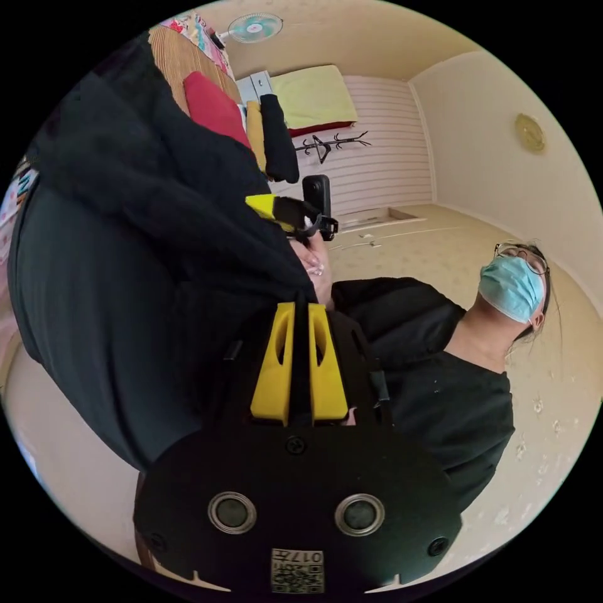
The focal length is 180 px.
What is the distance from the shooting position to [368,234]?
5.822ft

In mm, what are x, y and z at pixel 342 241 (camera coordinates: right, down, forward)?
(390, -713, 1771)

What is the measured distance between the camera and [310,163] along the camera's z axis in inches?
88.67

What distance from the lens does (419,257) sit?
1208mm

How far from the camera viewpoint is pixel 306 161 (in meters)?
2.22

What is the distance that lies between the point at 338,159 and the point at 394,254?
85.39 inches

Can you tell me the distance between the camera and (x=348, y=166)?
2302 mm

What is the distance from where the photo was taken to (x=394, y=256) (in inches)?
51.42

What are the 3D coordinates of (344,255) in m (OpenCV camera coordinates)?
(0.350, -0.476, 1.507)

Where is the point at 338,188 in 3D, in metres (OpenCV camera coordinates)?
(0.560, -2.042, 2.559)

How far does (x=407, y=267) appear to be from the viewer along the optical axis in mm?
1145

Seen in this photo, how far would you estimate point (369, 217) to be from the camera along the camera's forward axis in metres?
2.81

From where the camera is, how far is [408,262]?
119.5cm
